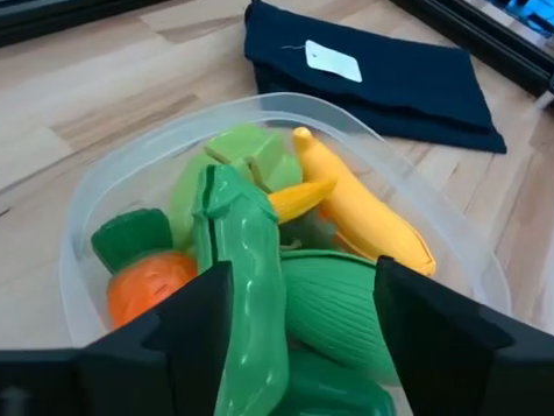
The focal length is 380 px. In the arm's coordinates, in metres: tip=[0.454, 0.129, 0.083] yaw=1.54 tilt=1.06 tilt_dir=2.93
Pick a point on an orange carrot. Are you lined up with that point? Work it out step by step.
Orange carrot: pixel (154, 282)
Spot straight below the gripper: (278, 304)
Offset right in the picture ≈ -0.040 m
Offset up in the picture ≈ 0.011 m
Picture right, in the arm's axes = (cos(yaw), sin(yaw)) = (cos(1.54), sin(1.54)) = (0.031, 1.000)
Picture up, in the arm's axes = (-sin(yaw), cos(yaw)) = (-1.000, 0.031)
Move = offset right × picture right + offset up × picture up = -0.040 × (0.031, 1.000) + 0.011 × (-1.000, 0.031) = (-0.012, -0.040) m
Goal = tip + move = (0.454, 0.129) + (-0.012, -0.040) = (0.442, 0.089) m
Length of the move = √((-0.012)² + (-0.040)²) = 0.042 m
Lined up (within 0.02 m)? 0.042 ≥ 0.02, so no
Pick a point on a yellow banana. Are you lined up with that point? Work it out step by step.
Yellow banana: pixel (374, 224)
Spot straight below the gripper: (278, 304)
Offset right in the picture ≈ 0.057 m
Offset up in the picture ≈ 0.059 m
Picture right, in the arm's axes = (cos(yaw), sin(yaw)) = (cos(1.54), sin(1.54)) = (0.031, 1.000)
Picture up, in the arm's axes = (-sin(yaw), cos(yaw)) = (-1.000, 0.031)
Move = offset right × picture right + offset up × picture up = 0.057 × (0.031, 1.000) + 0.059 × (-1.000, 0.031) = (-0.057, 0.059) m
Goal = tip + move = (0.454, 0.129) + (-0.057, 0.059) = (0.397, 0.188) m
Length of the move = √((-0.057)² + 0.059²) = 0.082 m
Lined up (within 0.02 m)? 0.082 ≥ 0.02, so no
